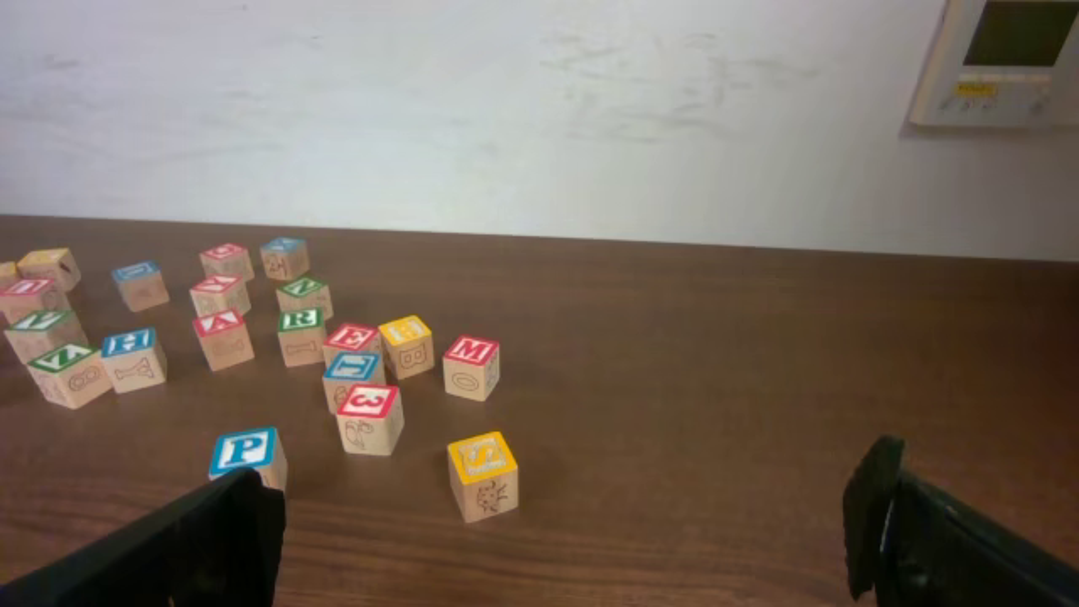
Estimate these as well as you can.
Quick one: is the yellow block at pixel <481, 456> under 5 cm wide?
Yes.
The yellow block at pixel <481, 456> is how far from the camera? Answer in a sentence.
The depth at the yellow block at pixel <481, 456> is 29.3 cm.
